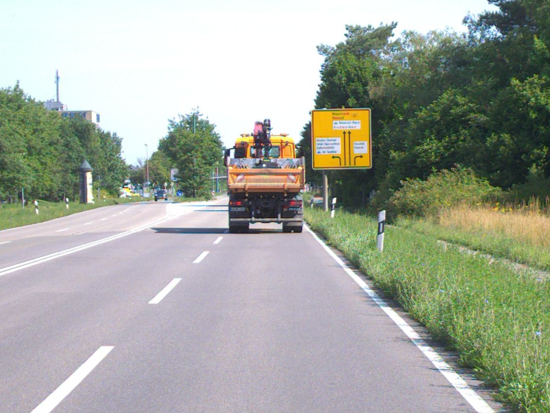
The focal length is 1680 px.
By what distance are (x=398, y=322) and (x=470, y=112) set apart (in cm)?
6148

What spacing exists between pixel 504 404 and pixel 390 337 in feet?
16.7

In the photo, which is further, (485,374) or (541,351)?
(485,374)

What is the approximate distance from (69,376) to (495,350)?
131 inches

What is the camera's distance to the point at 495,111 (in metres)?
79.0

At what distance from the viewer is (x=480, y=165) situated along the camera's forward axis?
74.1 meters

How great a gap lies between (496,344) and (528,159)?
62173 millimetres

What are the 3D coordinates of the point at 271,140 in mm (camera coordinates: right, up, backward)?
(-129, 2323, -59417)

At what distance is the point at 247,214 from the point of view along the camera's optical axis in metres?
55.2

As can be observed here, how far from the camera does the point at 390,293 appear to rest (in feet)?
77.3

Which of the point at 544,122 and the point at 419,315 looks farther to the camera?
the point at 544,122

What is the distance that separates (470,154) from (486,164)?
5.11 meters

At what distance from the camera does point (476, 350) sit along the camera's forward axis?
576 inches

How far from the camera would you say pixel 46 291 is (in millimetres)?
23595

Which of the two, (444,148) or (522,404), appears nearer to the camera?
(522,404)

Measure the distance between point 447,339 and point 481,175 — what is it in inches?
2255

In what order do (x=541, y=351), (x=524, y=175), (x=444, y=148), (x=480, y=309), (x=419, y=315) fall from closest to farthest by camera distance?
(x=541, y=351)
(x=480, y=309)
(x=419, y=315)
(x=524, y=175)
(x=444, y=148)

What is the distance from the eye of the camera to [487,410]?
37.6 ft

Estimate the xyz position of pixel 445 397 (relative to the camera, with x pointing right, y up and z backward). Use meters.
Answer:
(1.23, -1.37, -12.13)

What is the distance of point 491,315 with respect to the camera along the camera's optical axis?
15.2m

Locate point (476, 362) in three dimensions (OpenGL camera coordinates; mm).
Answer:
(1701, -1303, -14107)

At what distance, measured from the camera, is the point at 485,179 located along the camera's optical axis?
7329 centimetres

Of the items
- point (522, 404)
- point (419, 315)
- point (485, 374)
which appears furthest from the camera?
point (419, 315)
